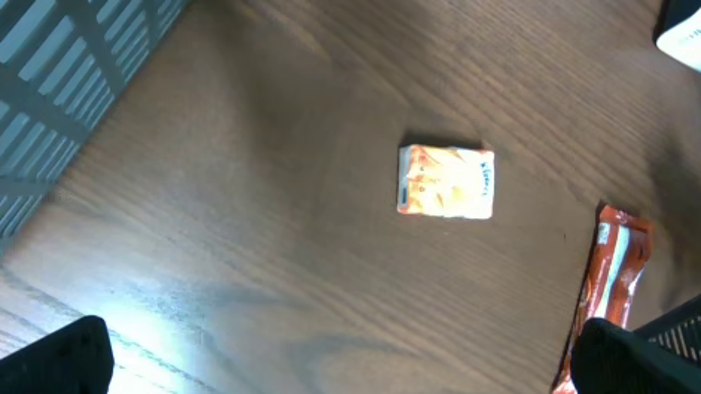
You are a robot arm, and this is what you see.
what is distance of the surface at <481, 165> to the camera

Maybe 15.0 inches.

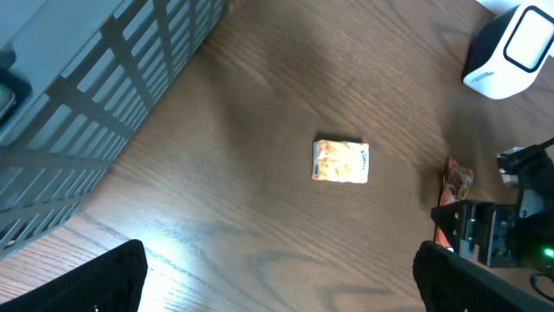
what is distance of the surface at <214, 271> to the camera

Maybe 13.8 inches.

